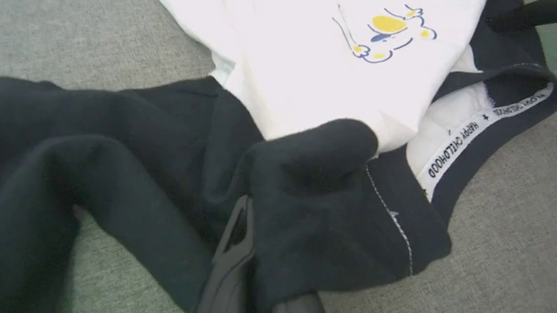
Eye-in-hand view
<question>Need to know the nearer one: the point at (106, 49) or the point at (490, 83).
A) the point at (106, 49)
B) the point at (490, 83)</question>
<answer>A</answer>
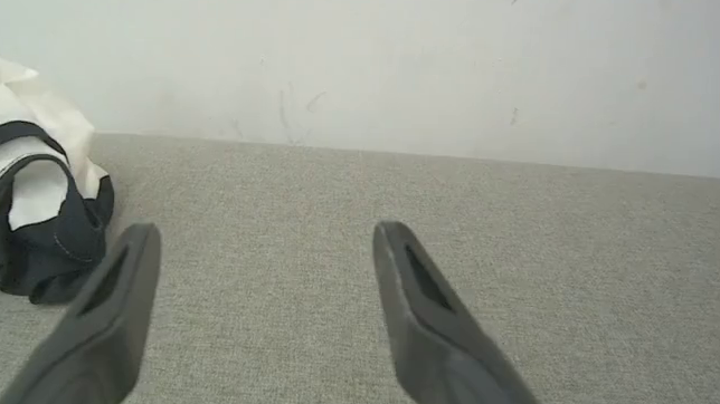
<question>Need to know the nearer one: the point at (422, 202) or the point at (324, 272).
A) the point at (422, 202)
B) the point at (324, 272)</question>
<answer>B</answer>
